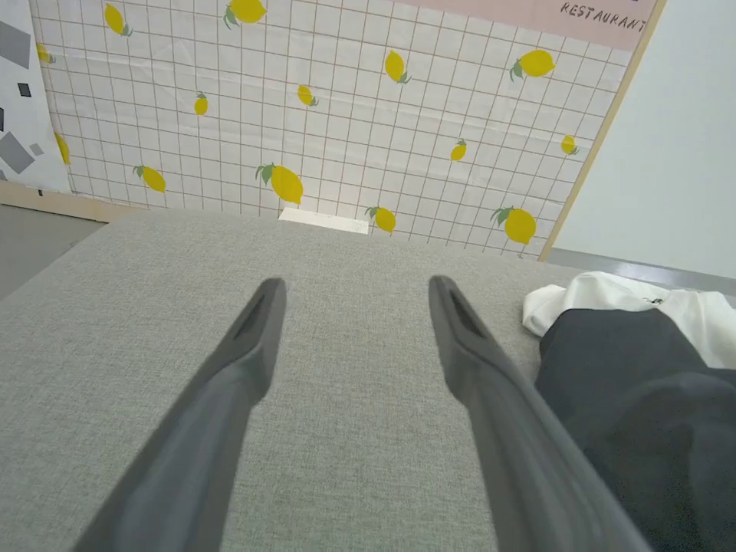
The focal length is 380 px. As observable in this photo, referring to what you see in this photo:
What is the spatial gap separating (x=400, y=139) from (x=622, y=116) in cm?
60.2

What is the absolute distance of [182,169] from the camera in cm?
89.0

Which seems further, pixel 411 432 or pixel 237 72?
pixel 237 72

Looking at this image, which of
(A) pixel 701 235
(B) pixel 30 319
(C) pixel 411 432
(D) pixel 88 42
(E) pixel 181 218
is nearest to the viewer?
(C) pixel 411 432

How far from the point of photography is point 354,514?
17.7 centimetres

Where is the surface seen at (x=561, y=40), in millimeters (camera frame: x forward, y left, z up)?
(739, -380, 465)

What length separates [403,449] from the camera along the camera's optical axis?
0.21m

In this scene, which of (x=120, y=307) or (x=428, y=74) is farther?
(x=428, y=74)

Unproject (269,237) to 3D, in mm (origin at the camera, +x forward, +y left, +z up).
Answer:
(392, 105, 42)

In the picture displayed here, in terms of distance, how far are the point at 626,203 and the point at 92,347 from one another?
129.9 cm

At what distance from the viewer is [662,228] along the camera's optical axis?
1157 millimetres

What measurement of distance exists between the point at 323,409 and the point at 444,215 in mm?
790

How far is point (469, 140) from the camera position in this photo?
2.782ft

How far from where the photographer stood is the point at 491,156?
2.836 ft

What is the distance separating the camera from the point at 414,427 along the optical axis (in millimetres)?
220

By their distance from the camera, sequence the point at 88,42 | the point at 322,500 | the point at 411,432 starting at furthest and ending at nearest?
the point at 88,42 → the point at 411,432 → the point at 322,500

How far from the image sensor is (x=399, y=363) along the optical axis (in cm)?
25.8

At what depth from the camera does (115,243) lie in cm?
34.4

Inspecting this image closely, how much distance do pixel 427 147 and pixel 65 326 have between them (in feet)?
2.54

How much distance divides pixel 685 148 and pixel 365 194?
0.88 m

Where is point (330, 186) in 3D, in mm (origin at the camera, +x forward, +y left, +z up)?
(912, 95, 220)

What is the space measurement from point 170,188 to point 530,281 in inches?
34.64
